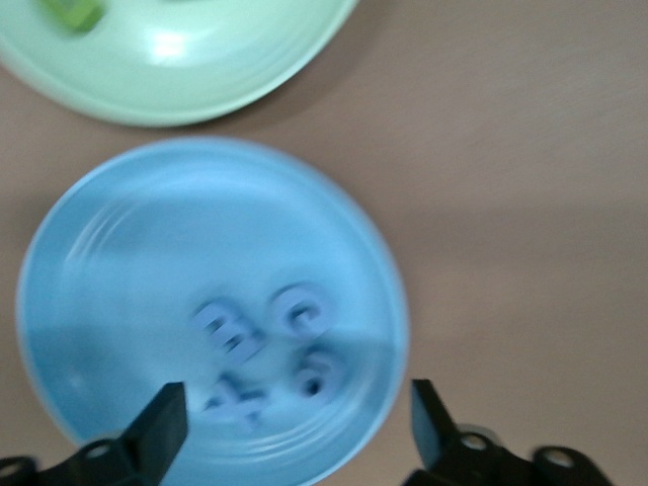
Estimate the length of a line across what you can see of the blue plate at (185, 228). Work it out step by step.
True span: about 20.9 cm
Opposite edges: (18, 311), (406, 311)
Span in pixels = 406 - 18 = 388 px
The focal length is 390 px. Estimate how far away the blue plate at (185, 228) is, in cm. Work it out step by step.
Distance from the camera = focal length * true span / span in pixels = 390 * 20.9 / 388 = 21.0 cm
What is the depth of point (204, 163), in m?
0.203
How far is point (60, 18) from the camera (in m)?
0.194
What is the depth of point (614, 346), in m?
0.220
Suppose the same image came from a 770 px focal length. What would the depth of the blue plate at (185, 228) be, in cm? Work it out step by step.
Distance from the camera = focal length * true span / span in pixels = 770 * 20.9 / 388 = 41.5 cm
